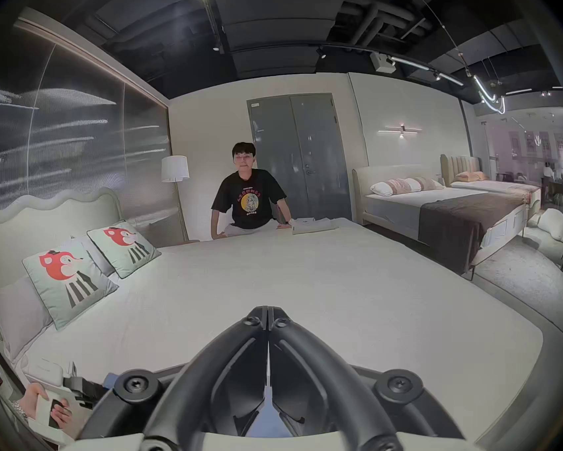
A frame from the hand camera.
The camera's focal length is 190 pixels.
**Question:** Looking at this photo, what's the depth of the surface at x=287, y=237?
[1] 315 cm
[2] 191 cm
[3] 116 cm
**Answer:** 3

**Question:** Estimate the real-world distance between the surface at x=287, y=237 and the surface at x=143, y=202.
[1] 283 cm
[2] 117 cm
[3] 75 cm
[4] 182 cm
**Answer:** 4

**Question:** Which is further off, the surface at x=407, y=205 or the surface at x=242, y=66?
[1] the surface at x=407, y=205
[2] the surface at x=242, y=66
**Answer:** 2

**Question:** depth check: the surface at x=160, y=95 vs the surface at x=143, y=202, which is farther
[1] the surface at x=143, y=202
[2] the surface at x=160, y=95
**Answer:** 2

**Question:** How far does the camera sit from the surface at x=182, y=78?
[1] 239 cm
[2] 123 cm
**Answer:** 1

